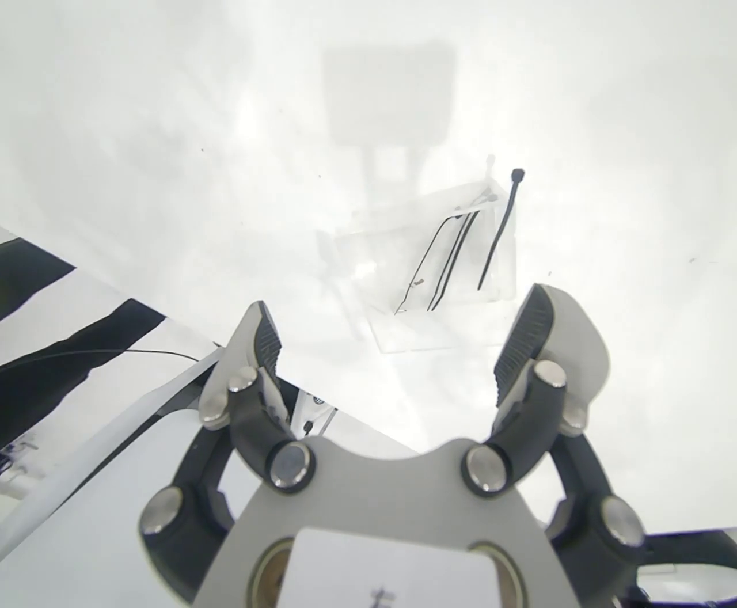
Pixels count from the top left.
[INFO] the white table at pixel x=173, y=144 camera depth (cm): 16.7
[INFO] camera-to-point at x=232, y=153 distance (cm): 16.4
[INFO] distance the white table at pixel x=173, y=144 to the point at x=222, y=390 (cm): 17.4
